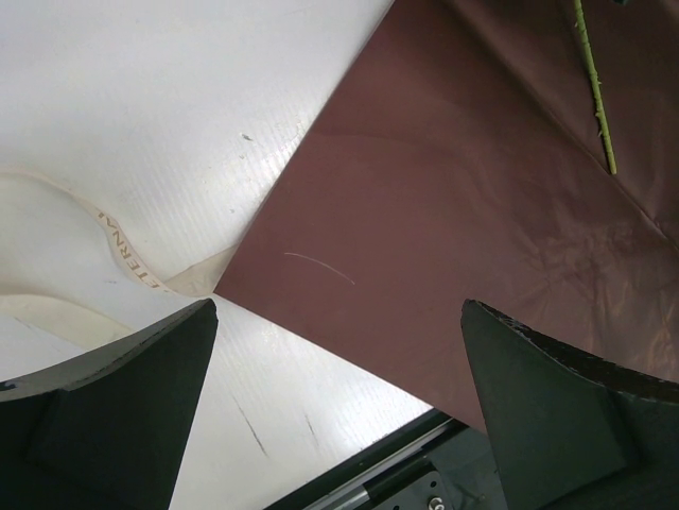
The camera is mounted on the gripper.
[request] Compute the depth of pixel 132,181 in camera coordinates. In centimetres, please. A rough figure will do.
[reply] Approx. 26 cm
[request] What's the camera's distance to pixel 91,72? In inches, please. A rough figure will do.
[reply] Approx. 9 in
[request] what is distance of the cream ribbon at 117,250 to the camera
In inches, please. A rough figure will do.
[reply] Approx. 10 in
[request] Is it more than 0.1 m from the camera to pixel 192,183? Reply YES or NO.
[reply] YES
